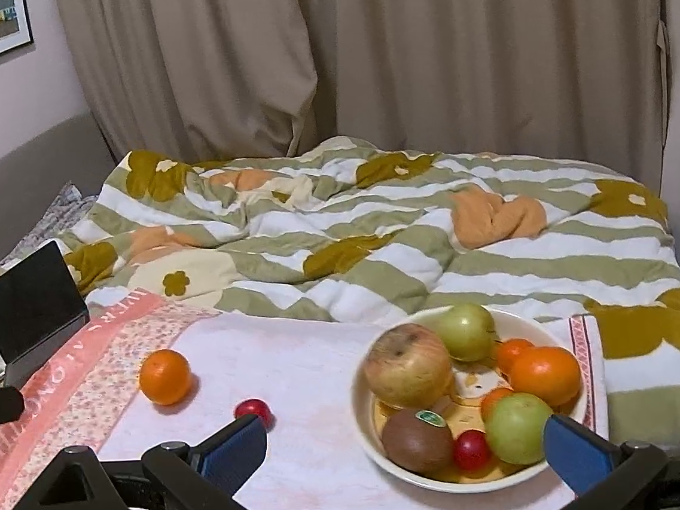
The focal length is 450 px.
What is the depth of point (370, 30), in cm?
121.1
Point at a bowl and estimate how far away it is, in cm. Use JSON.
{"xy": [473, 378], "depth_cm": 40.6}
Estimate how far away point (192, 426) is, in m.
0.396
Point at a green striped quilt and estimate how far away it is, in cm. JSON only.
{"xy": [223, 235], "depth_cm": 106.8}
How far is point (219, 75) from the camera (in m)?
1.278
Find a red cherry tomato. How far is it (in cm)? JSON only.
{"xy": [470, 453], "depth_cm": 31.9}
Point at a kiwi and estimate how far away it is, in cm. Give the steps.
Position in the image: (417, 440)
Edges: (387, 457), (447, 424)
Size in pixels = √((447 − 387)² + (457 − 424)²) = 68 px
Real size ≈ 5.0 cm
Distance from the camera = focal length × real size ÷ size in pixels = 450 × 5.0 ÷ 68 = 33.1 cm
